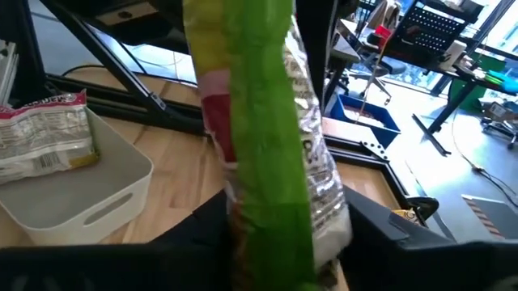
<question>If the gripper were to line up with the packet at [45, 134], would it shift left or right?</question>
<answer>left</answer>
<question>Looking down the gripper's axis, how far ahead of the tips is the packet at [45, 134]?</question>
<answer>Close to 22.0 cm.</answer>
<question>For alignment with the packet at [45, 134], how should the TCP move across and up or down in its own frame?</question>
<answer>Move 29.1 cm left and 4.8 cm down.</answer>
